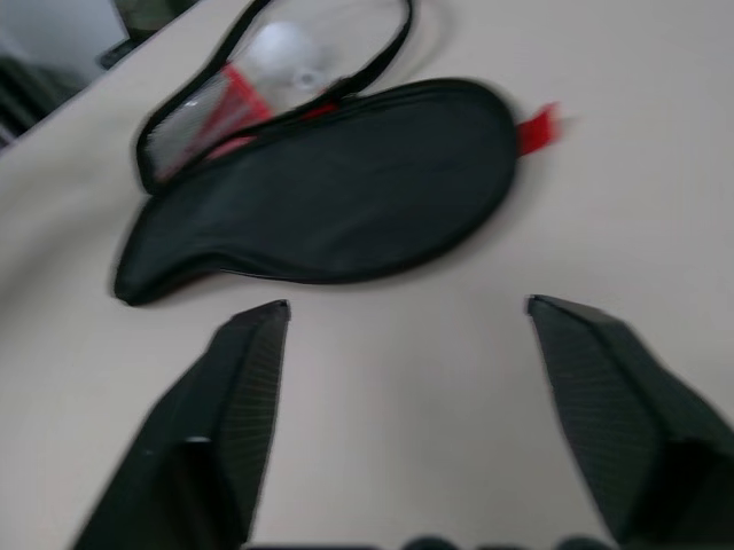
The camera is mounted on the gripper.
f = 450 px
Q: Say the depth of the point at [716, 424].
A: Around 6.2 cm
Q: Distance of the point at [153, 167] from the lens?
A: Around 37.9 cm
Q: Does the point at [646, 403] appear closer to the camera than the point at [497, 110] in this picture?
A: Yes
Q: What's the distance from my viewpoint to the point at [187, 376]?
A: Around 6.9 cm
